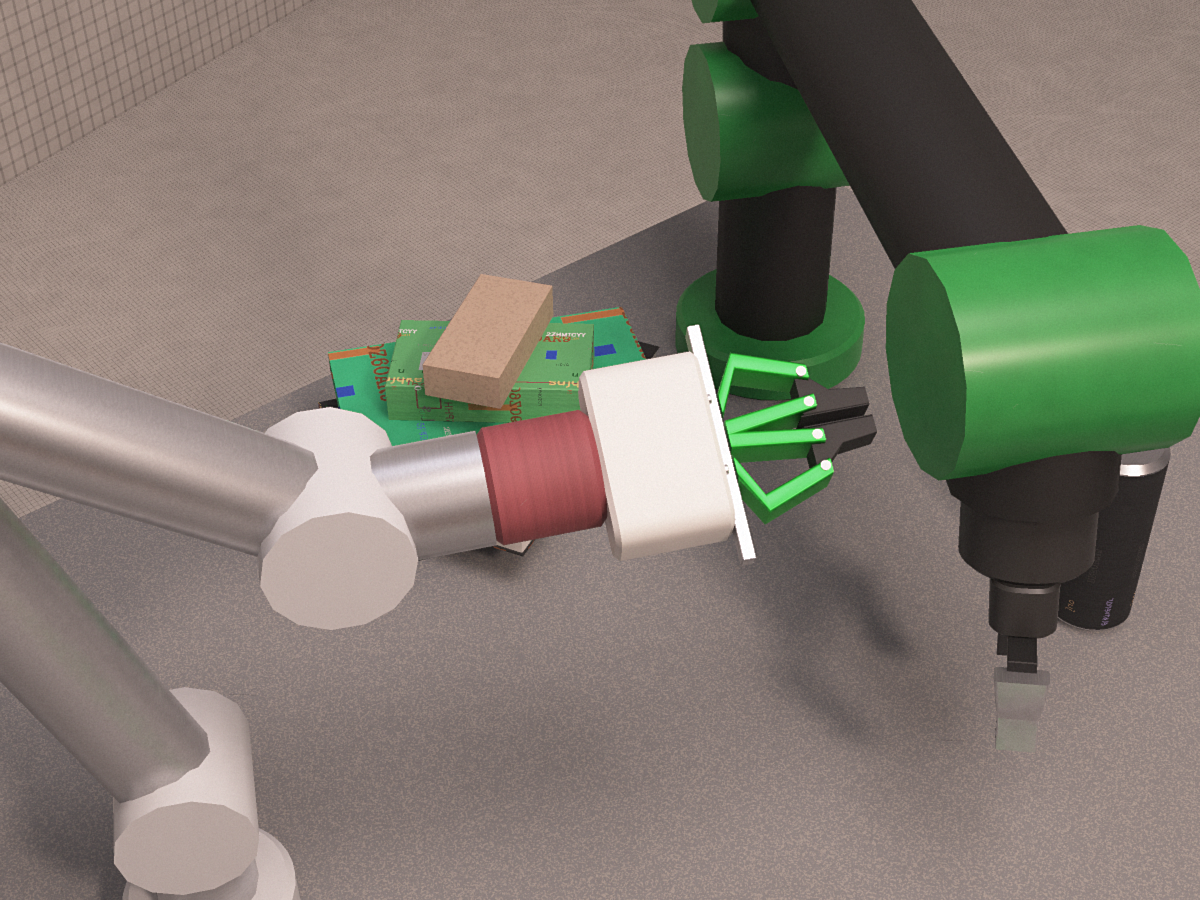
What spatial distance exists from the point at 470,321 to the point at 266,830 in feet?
1.16

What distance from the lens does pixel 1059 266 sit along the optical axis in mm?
781

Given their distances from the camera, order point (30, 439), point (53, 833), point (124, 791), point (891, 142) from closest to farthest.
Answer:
point (30, 439) → point (124, 791) → point (891, 142) → point (53, 833)

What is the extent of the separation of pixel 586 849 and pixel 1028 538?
304 mm

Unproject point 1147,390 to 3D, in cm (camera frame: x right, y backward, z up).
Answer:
(24.6, -77.8, 2.7)

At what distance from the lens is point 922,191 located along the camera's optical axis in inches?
33.96

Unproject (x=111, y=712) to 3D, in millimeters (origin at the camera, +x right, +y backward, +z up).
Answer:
(-217, -769, -117)

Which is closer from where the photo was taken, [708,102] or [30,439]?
[30,439]

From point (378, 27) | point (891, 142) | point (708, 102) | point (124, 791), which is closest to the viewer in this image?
point (124, 791)

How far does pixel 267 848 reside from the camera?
910mm

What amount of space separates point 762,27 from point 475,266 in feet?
6.37

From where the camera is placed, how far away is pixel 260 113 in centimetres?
346.6

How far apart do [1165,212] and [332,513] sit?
2714 millimetres

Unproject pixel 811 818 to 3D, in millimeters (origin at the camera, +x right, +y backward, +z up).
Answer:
(118, -965, -206)

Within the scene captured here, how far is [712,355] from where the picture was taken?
1.25 metres

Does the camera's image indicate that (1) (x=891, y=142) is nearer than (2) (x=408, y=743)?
Yes

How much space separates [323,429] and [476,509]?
0.256ft

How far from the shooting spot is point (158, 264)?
304.5cm

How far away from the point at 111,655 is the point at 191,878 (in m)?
0.13

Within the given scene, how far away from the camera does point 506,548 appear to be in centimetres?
109.1

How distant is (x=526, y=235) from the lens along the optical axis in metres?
3.10

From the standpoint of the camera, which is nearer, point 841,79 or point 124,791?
point 124,791

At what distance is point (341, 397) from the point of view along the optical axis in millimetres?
1156
